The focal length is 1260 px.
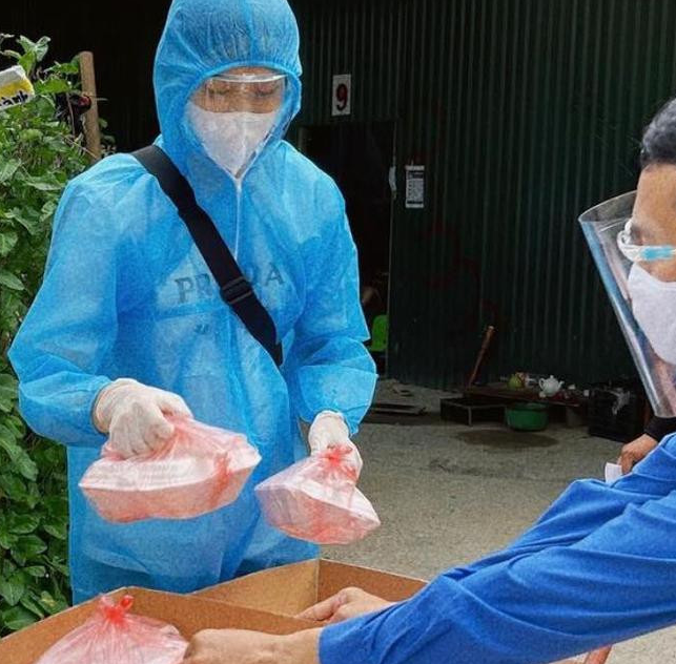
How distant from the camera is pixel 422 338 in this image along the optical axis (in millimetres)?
10566

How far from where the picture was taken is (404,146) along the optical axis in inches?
414

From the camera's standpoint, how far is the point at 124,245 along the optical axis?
2.13 m

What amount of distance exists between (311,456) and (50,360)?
47 centimetres

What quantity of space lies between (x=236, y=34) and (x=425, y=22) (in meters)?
8.26

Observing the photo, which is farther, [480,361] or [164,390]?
[480,361]

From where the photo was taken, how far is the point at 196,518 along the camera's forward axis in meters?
2.13

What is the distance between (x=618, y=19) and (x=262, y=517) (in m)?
7.33

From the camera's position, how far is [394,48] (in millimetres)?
10456

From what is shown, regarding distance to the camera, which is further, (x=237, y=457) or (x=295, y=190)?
(x=295, y=190)

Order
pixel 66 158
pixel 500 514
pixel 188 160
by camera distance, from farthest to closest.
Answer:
pixel 500 514 > pixel 66 158 > pixel 188 160

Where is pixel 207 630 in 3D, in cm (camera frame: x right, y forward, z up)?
(-17, 165, -39)

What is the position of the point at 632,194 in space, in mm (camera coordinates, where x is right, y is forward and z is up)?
(421, 1848, 197)

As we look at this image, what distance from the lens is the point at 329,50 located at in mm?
11055

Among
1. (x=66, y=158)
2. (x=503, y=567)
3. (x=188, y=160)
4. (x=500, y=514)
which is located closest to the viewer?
(x=503, y=567)

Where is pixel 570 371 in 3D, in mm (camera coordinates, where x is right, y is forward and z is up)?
(1693, 9385, -288)

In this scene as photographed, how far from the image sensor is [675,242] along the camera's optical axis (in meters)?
1.63

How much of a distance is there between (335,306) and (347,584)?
0.53m

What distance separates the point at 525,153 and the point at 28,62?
20.3 feet

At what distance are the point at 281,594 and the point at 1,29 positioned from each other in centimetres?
1375

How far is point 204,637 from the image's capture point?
5.31ft

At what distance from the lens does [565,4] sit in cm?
917

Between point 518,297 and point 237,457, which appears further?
point 518,297
